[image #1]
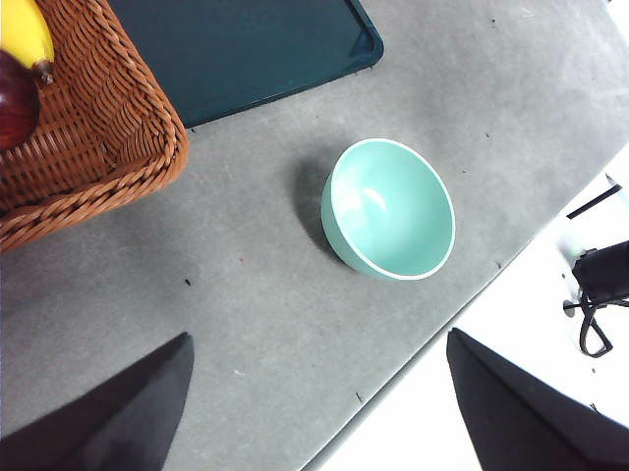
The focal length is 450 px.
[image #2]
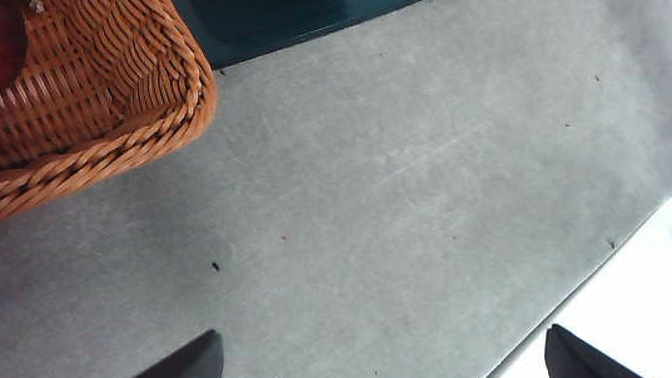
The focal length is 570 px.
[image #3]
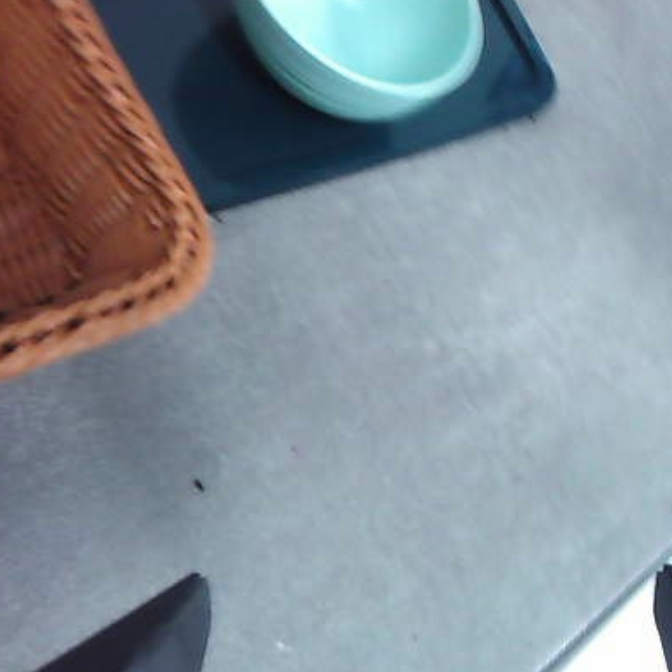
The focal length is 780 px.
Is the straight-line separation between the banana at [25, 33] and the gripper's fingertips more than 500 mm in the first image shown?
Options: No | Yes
No
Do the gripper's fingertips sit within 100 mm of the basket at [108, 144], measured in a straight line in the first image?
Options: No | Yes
No
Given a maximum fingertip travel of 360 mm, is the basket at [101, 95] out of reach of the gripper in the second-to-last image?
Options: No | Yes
No
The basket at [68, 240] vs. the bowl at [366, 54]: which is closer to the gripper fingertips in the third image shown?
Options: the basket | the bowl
the basket
